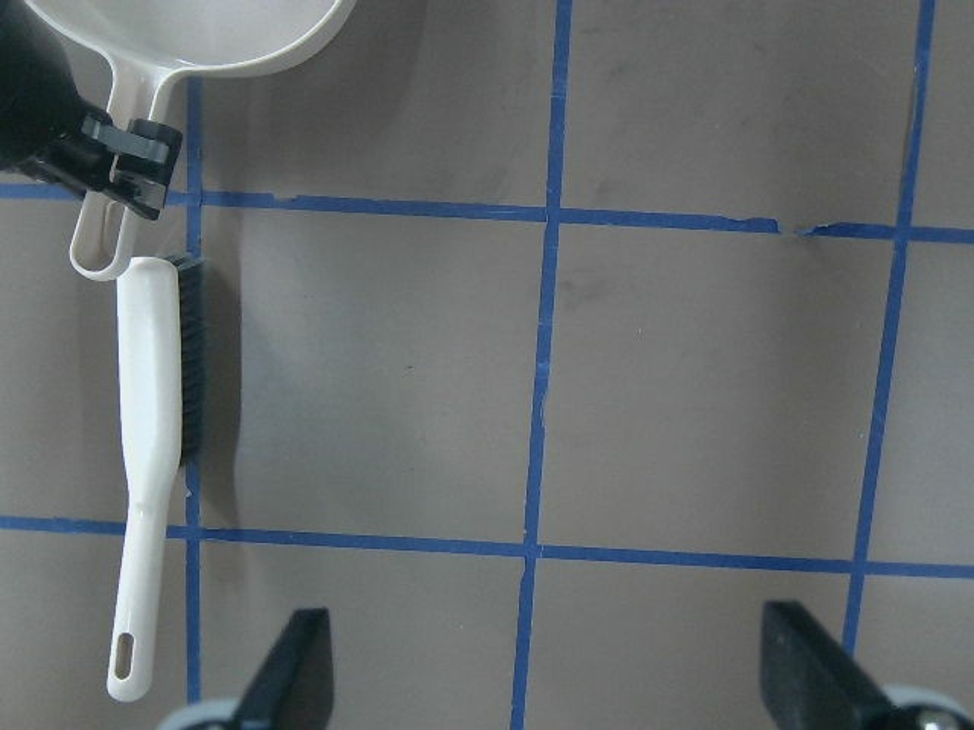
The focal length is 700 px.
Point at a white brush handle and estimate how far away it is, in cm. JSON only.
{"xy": [149, 356], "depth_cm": 43.7}
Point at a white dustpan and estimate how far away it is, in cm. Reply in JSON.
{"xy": [154, 41], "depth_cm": 46.3}
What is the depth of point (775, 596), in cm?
51.1
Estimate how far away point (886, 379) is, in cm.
48.9
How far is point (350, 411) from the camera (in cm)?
49.6
